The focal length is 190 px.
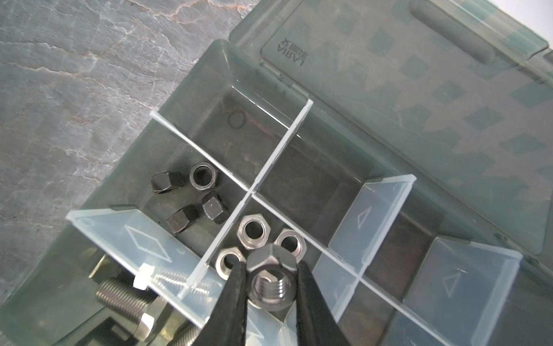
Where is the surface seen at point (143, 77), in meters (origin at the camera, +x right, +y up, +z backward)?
(-0.116, 0.074, -0.175)

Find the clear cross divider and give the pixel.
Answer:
(278,150)

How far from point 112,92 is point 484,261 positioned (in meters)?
0.304

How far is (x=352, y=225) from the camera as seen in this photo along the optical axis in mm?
142

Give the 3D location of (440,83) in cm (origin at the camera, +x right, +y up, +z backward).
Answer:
(16.1, 7.3, -18.4)

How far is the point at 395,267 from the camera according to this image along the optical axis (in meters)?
0.159

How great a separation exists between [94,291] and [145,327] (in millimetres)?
62

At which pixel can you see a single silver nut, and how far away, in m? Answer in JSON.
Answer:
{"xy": [271, 285], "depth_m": 0.081}

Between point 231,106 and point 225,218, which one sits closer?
point 225,218

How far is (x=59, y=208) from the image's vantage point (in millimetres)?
157

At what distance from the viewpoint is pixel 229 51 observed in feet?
0.420

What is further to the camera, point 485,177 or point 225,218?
point 485,177

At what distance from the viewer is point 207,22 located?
7.28 inches

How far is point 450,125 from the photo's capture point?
0.178m

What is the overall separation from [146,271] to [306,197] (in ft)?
0.382

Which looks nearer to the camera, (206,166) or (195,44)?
(206,166)

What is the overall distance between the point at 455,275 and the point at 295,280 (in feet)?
0.427

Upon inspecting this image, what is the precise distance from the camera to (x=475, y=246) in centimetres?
13.2

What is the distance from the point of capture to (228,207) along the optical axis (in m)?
0.160
